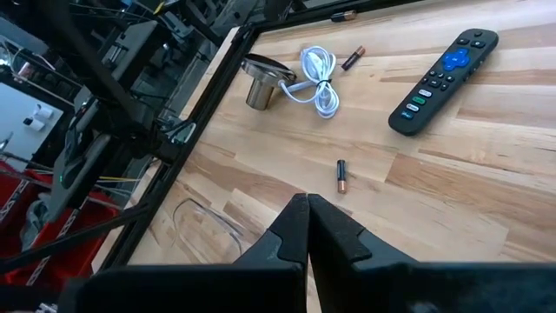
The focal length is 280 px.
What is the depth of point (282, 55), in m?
0.588
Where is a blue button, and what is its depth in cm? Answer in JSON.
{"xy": [406, 114], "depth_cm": 31.5}
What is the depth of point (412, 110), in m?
0.313
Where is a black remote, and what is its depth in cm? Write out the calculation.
Pixel: (460, 61)
Edges: (398, 131), (487, 31)
Apparent span = sqrt((487 - 398)^2 + (131 - 31)^2) = 134 px
Physical span ≈ 14.2 cm
Distance from the camera = focal length * physical span / apparent span = 280 * 14.2 / 134 = 29.7 cm
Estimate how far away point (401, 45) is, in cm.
39.2
